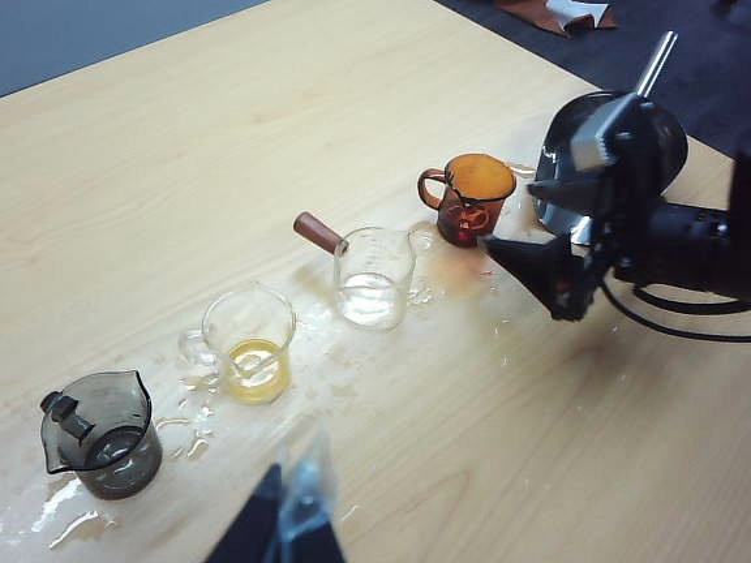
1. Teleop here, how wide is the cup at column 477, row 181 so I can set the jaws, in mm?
I'd say 69 mm.
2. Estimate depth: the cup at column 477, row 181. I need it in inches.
Approximately 19.5 in.
